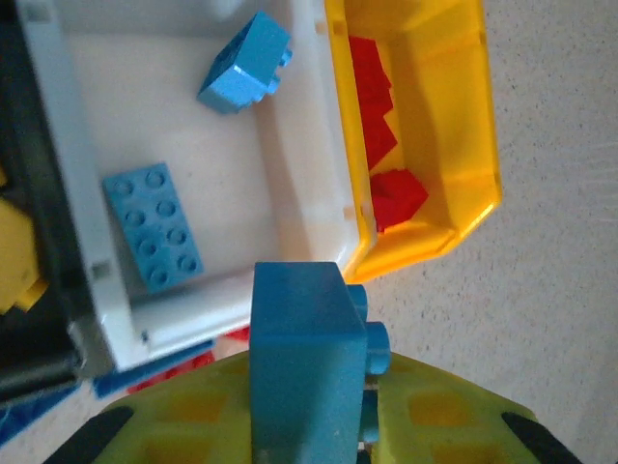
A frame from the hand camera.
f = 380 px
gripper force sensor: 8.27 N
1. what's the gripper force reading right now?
The gripper force reads 8.27 N.
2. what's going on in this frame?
A gripper is holding a blue toy brick near a white bin with blue bricks in it and a yellow bin with red pieces, all on a speckled grey surface.
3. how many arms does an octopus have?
An octopus has eight arms.
4. Has the held brick at pixel (309, 367) got more than 3cm of space between it and the camera? Yes or no?
yes
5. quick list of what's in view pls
gripper fingers, toy bricks, white, yellow and black bins, speckled surface
